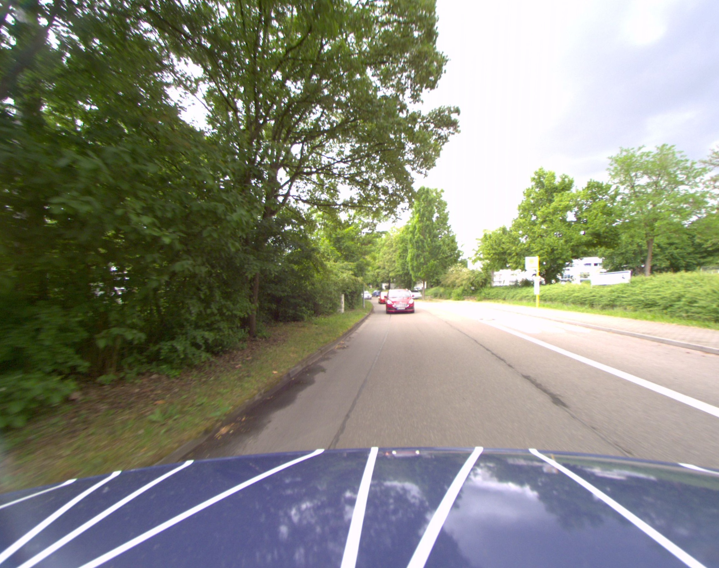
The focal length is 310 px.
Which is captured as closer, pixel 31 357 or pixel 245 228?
pixel 31 357

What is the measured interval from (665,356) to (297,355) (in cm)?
849

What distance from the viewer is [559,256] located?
75.3ft

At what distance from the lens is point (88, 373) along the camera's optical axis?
4286 mm

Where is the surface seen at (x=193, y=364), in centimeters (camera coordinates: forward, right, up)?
(503, -263, -128)

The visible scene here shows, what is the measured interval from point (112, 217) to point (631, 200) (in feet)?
103

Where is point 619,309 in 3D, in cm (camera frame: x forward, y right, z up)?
(1374, 1219, -118)

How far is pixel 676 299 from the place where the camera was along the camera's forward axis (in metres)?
11.0

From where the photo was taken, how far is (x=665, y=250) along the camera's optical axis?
58.7 metres

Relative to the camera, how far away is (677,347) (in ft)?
23.1

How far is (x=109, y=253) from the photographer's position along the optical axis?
3749 mm

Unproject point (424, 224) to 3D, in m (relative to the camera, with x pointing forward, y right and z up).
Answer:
(37.74, 8.05, 7.19)

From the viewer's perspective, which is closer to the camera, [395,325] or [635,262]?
[395,325]

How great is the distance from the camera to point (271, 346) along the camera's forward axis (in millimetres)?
8154

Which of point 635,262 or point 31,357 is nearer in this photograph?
point 31,357

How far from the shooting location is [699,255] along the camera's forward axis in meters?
59.1

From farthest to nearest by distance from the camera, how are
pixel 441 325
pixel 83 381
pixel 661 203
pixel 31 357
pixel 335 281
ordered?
pixel 661 203 → pixel 335 281 → pixel 441 325 → pixel 83 381 → pixel 31 357

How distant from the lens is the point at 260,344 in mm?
8126

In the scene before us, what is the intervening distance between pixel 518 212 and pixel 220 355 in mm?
29314

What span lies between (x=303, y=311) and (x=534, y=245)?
2044 cm

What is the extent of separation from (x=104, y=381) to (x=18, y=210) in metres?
2.30

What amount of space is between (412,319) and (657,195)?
21.7m

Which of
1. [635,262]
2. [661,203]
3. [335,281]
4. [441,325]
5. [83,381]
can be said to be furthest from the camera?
[635,262]
